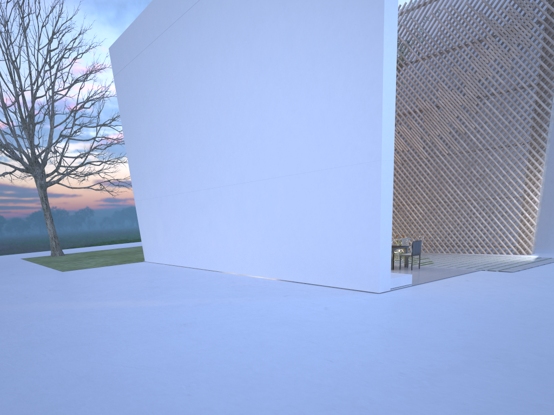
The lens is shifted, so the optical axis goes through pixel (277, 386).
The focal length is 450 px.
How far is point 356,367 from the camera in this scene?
289 cm

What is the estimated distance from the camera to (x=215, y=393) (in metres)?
2.63

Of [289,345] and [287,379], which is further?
[289,345]

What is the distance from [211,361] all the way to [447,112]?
7257 millimetres

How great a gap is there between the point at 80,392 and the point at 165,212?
24.7 ft

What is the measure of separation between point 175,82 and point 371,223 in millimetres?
5068

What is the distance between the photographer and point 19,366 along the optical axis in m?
3.41

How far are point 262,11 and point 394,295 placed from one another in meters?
3.90

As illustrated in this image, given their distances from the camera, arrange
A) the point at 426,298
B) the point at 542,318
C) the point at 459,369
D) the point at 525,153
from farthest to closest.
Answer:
1. the point at 525,153
2. the point at 426,298
3. the point at 542,318
4. the point at 459,369

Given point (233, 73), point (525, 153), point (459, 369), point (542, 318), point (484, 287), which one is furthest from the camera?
point (525, 153)

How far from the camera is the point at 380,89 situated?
4421 mm

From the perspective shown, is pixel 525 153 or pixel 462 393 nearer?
pixel 462 393

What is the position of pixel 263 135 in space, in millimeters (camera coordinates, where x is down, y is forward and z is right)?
(-3414, 6050, -180)

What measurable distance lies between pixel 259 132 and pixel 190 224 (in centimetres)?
280

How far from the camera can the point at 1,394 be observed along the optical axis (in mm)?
2849

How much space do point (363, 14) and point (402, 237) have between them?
500cm

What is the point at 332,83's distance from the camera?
4872 mm

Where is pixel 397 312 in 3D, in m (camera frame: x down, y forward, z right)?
(-0.71, 4.24, 1.15)

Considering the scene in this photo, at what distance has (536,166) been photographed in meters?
7.02

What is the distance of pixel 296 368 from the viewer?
2936 millimetres

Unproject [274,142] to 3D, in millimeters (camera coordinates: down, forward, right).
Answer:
(-3246, 5918, -40)

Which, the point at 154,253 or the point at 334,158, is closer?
the point at 334,158

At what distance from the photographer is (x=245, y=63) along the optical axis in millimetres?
5955
